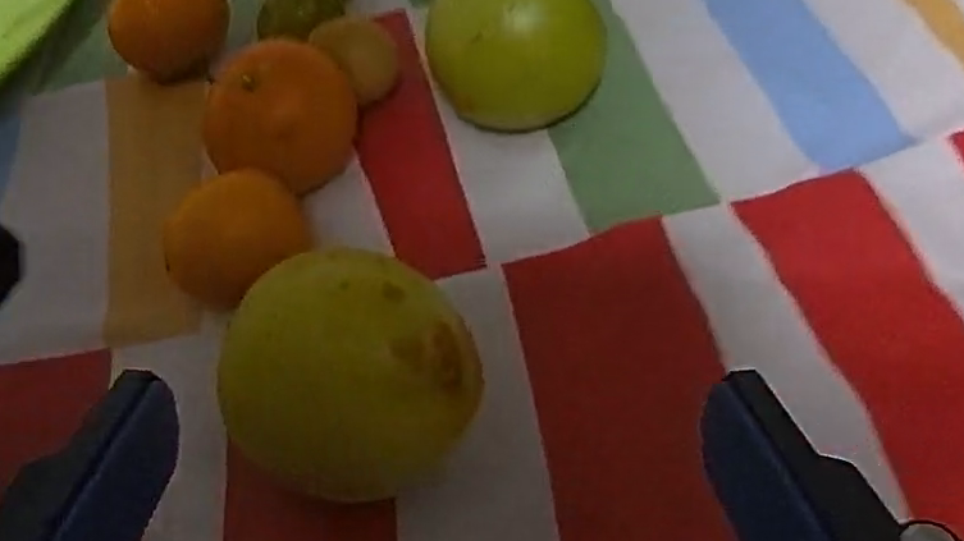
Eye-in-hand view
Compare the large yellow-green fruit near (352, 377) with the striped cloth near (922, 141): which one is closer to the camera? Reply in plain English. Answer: The closer one is the large yellow-green fruit.
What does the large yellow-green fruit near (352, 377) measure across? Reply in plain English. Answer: Probably around 4.6 cm.
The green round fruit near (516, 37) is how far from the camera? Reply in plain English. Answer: Looks like 19.5 cm.
